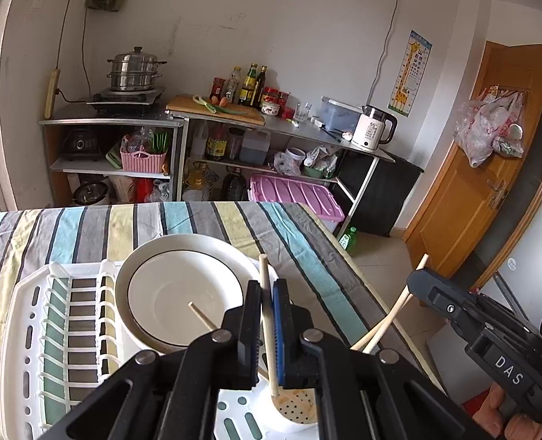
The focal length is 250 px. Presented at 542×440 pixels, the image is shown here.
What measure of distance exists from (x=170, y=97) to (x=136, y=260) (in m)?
1.312

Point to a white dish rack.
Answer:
(28, 348)

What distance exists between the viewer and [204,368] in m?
0.061

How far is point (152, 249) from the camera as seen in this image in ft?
0.814

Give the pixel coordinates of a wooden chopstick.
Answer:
(268, 324)

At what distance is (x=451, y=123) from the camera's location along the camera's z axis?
1.408m

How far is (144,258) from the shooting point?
0.779 feet

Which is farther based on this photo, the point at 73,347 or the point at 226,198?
the point at 226,198

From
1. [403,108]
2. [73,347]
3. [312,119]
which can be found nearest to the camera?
[73,347]

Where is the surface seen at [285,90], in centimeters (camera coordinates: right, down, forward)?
(9.0, -78.0, 133.9)

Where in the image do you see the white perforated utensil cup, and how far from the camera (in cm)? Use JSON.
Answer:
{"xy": [295, 408], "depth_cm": 16.5}

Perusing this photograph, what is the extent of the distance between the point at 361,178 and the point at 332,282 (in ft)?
3.872

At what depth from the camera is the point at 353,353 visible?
0.234 ft

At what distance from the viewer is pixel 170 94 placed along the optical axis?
3.964ft

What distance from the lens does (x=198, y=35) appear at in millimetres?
1050

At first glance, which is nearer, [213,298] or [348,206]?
[213,298]

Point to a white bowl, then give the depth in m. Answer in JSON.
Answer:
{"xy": [184, 296], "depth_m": 0.247}

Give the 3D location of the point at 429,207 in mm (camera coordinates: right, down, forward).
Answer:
(1314, -109, 1749)

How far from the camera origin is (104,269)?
0.866 feet

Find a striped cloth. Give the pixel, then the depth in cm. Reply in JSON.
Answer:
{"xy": [80, 228], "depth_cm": 32.3}

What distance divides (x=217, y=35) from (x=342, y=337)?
1474mm

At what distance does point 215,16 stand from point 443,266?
205.6cm
